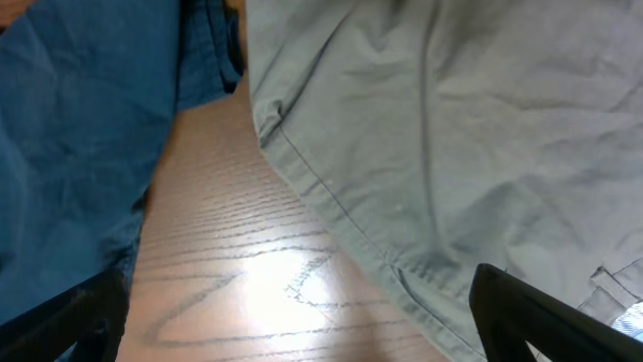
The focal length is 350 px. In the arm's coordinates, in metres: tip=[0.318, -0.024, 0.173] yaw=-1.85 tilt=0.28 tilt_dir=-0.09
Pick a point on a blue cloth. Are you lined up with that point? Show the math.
Blue cloth: at (117, 54)
Where the gripper would land: (309, 181)
Offset right in the image ≈ -0.146 m
Offset up in the image ≈ 0.093 m
Image right, in the arm's axes = (cos(yaw), sin(yaw)) = (cos(-1.85), sin(-1.85)) = (-0.276, -0.961)
Image up, in the arm's axes = (-sin(yaw), cos(yaw)) = (0.961, -0.276)
Move = offset right × image right + offset up × image up = -0.146 × (-0.276, -0.961) + 0.093 × (0.961, -0.276) = (0.130, 0.115) m
Target = tip + move = (0.318, -0.024) + (0.130, 0.115) = (0.448, 0.091) m
Distance to move = √(0.130² + 0.115²) = 0.174 m
Lined up (within 0.02 m)? 0.174 ≥ 0.02, so no
